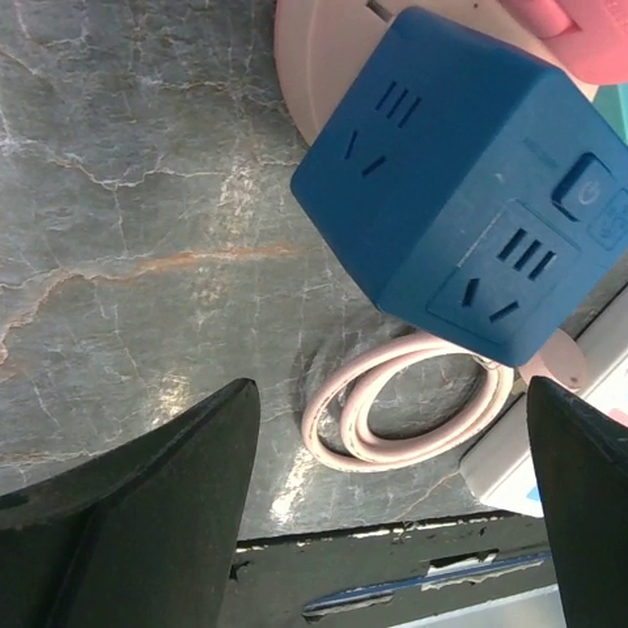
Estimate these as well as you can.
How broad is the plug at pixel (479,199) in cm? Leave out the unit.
7.9
